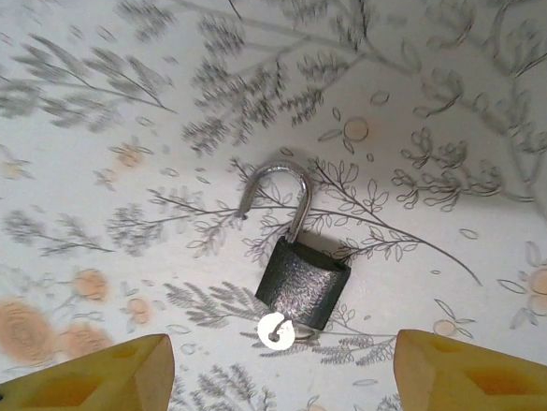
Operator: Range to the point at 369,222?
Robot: 14.5 centimetres
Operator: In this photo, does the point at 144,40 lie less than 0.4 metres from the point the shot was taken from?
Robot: yes
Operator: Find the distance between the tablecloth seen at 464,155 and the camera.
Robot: 13.2 centimetres
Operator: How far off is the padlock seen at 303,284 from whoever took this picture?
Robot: 14.3 centimetres
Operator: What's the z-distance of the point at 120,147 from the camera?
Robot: 15.9 centimetres
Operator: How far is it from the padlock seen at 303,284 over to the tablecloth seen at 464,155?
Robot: 7.7 centimetres
